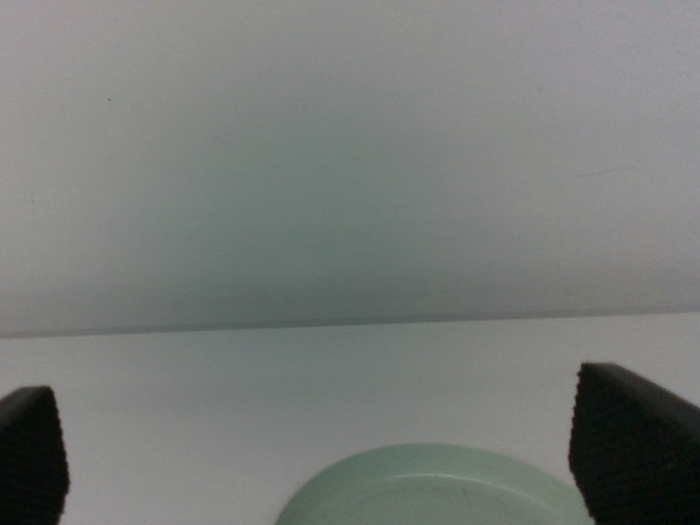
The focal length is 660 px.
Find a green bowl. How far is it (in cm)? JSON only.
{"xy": [442, 489], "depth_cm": 41.3}
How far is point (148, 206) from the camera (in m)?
0.639
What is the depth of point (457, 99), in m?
0.609
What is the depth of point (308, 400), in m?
0.506
